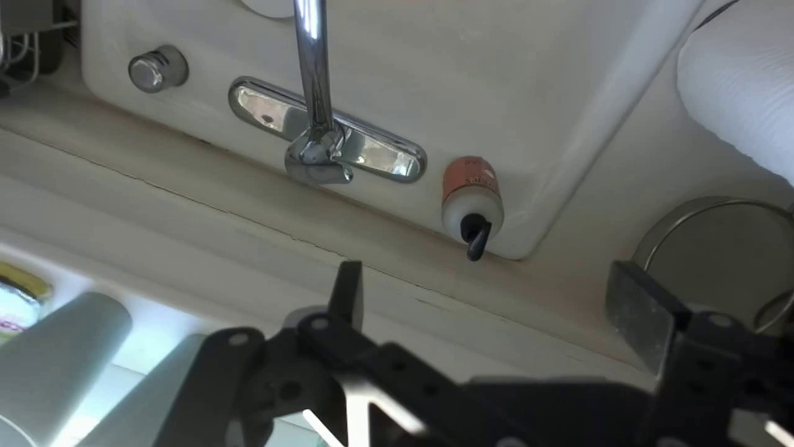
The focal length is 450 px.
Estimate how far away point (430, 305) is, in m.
0.568
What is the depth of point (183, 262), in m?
0.457
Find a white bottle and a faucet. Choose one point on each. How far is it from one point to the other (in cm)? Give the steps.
White bottle: at (472, 210), depth ≈ 46.2 cm
Faucet: at (312, 166), depth ≈ 42.4 cm
Difference in the image plane ≈ 16.0 cm
Depth difference = 46.2 − 42.4 = 3.8 cm
Total distance = √(difference in the image plane² + depth difference²) = √(16.0² + 3.8²) = 16.4 cm
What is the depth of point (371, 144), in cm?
56.3
